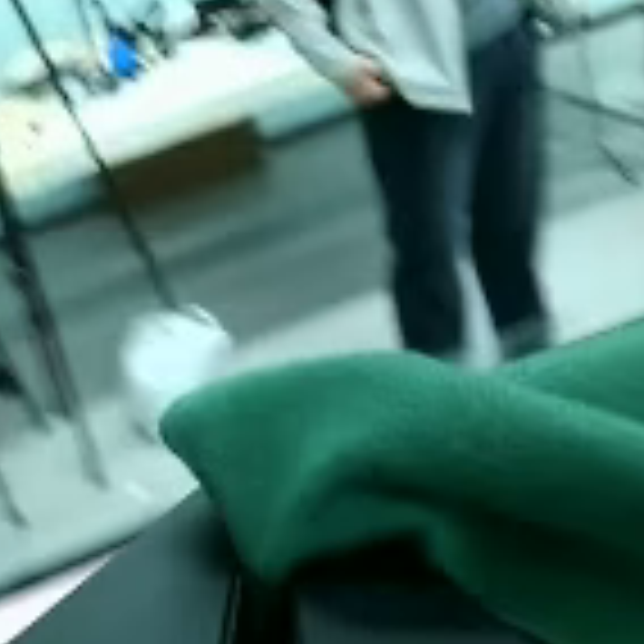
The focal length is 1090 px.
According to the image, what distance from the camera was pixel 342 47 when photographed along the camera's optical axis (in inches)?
72.31

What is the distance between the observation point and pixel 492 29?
1955mm

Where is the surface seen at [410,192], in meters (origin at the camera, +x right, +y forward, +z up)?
(0.162, 2.019, 0.238)

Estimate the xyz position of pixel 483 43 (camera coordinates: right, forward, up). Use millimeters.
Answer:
(286, 1959, 498)

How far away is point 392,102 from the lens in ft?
6.29

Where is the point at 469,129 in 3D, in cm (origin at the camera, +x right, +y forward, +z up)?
(26.6, 198.8, 34.9)

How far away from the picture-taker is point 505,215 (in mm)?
2244

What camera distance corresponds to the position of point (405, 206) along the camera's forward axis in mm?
2038

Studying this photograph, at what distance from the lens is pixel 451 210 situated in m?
2.06

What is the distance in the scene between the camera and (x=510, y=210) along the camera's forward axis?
2241 mm

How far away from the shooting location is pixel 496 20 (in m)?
1.96

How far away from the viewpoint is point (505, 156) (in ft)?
7.09
